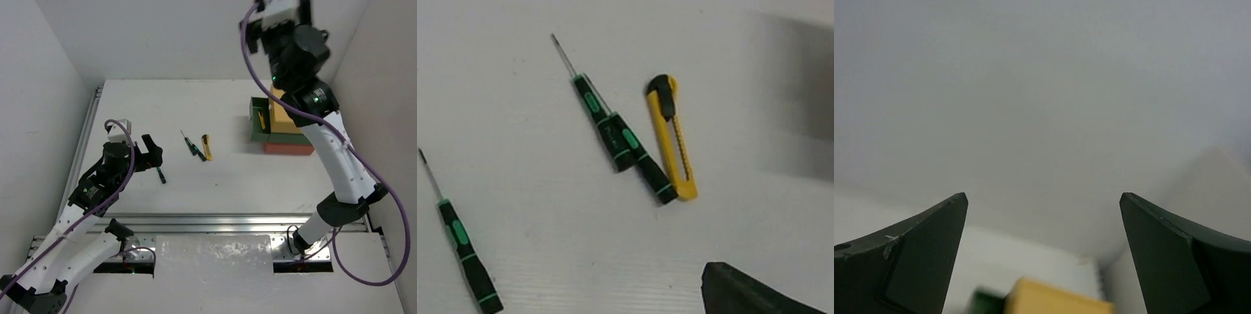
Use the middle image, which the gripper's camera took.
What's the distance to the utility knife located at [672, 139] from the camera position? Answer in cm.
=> I'd say 47.2 centimetres.
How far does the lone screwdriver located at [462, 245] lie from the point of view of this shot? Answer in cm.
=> Roughly 35.2 centimetres from the viewpoint.
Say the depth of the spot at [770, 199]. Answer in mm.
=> Depth: 497 millimetres.
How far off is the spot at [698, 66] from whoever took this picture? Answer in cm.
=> Somewhere near 51.9 centimetres.
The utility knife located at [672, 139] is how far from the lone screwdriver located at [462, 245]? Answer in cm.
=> Roughly 22.2 centimetres.
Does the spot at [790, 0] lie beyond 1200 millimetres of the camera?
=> Nope
